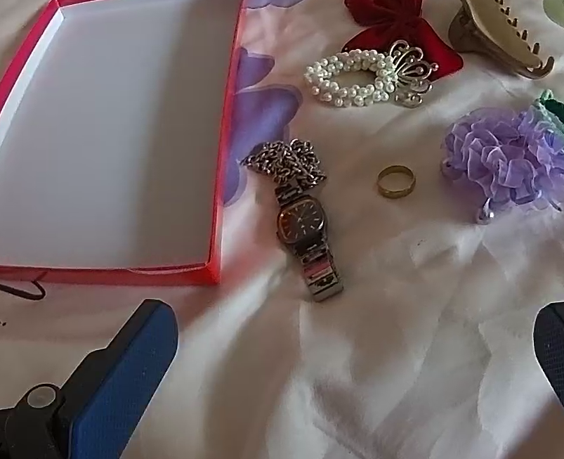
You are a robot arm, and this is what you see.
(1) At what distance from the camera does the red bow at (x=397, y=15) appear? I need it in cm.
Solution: Roughly 30.4 centimeters.
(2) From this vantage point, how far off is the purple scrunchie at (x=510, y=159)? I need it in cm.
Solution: Roughly 20.5 centimeters.
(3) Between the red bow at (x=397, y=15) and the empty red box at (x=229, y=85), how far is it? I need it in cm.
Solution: Roughly 14.9 centimeters.
